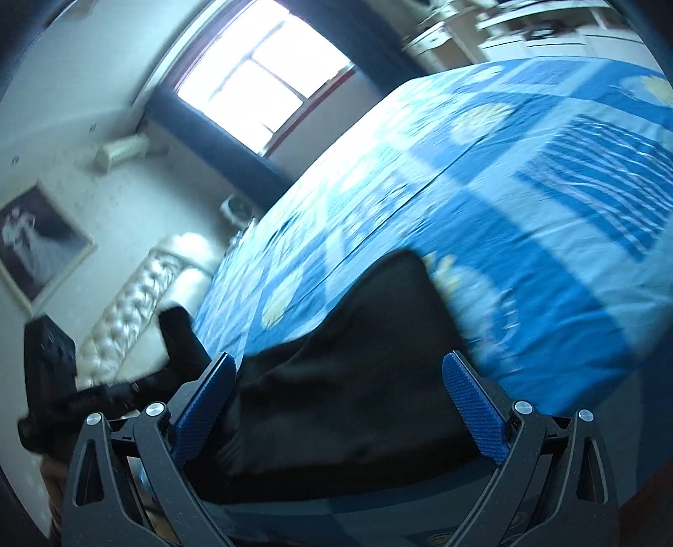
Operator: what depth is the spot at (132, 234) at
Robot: approx. 1.65 metres
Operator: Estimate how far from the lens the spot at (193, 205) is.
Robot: approx. 2.45 metres
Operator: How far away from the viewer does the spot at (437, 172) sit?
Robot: approx. 0.31 metres
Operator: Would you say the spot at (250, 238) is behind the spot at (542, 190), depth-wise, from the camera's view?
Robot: yes
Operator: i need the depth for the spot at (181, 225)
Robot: approx. 2.17 metres
